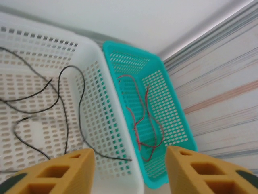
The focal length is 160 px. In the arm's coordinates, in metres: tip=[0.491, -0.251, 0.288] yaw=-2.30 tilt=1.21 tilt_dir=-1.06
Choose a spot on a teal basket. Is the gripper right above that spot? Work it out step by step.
Teal basket: pixel (177, 121)
Going straight down, the gripper lands at: (23, 187)
Offset right in the image ≈ 0.358 m
Offset up in the image ≈ 0.206 m
Image right, in the arm's axes = (cos(yaw), sin(yaw)) = (cos(-2.30), sin(-2.30)) = (-0.666, -0.746)
Image up, in the arm's axes = (-sin(yaw), cos(yaw)) = (0.746, -0.666)
Move = offset right * image right + offset up * image up = 0.358 * (-0.666, -0.746) + 0.206 * (0.746, -0.666) = (-0.085, -0.404) m
Target = tip + move = (0.491, -0.251) + (-0.085, -0.404) = (0.406, -0.655) m
Distance to move = sqrt((-0.085)^2 + (-0.404)^2) = 0.413 m
Lined up (within 0.02 m)? 0.413 >= 0.02, so no
